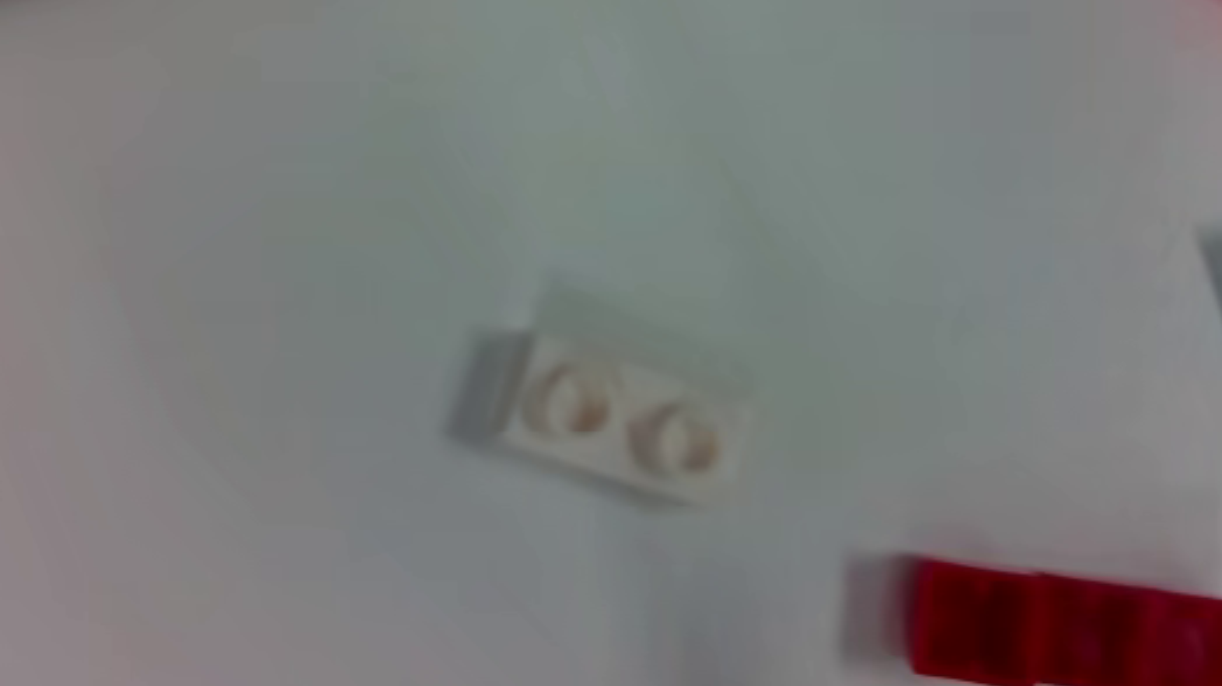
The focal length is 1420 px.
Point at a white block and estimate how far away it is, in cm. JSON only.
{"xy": [593, 414], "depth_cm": 18.7}
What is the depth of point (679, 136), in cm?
20.2
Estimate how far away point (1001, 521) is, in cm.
20.8
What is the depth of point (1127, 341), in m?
0.214
